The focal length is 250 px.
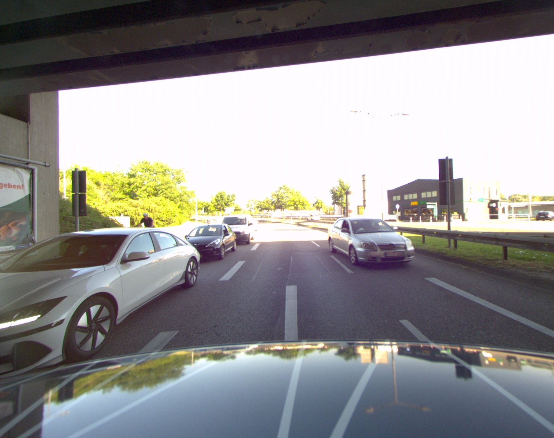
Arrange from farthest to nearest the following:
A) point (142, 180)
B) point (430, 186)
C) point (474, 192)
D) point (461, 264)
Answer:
1. point (142, 180)
2. point (430, 186)
3. point (474, 192)
4. point (461, 264)

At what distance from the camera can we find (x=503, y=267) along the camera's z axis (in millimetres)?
5823

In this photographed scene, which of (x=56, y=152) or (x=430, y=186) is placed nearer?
(x=56, y=152)

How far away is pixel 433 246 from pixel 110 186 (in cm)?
6729

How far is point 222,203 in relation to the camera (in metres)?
56.2

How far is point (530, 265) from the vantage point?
581 cm

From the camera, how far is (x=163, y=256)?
5.11 meters

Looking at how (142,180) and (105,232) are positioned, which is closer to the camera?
(105,232)

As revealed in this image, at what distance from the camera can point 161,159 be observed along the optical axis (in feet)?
207

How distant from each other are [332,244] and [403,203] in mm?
47917

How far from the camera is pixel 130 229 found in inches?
670

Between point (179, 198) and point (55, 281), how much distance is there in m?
54.0

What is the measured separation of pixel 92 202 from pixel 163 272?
168 feet

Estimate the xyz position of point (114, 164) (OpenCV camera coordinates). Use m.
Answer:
(-34.52, -11.82, 57.93)

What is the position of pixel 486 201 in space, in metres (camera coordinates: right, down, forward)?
(36.64, -3.10, 39.03)

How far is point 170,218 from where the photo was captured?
4733cm

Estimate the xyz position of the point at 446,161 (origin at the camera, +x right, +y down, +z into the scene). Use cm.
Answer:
(649, -219, 869)

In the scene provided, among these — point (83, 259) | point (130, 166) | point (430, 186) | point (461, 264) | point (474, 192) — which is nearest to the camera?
point (83, 259)

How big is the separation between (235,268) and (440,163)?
8588mm

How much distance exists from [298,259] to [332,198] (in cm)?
4768

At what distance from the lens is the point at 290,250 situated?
12225mm

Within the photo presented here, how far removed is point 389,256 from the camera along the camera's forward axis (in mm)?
7054

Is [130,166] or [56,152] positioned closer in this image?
[56,152]
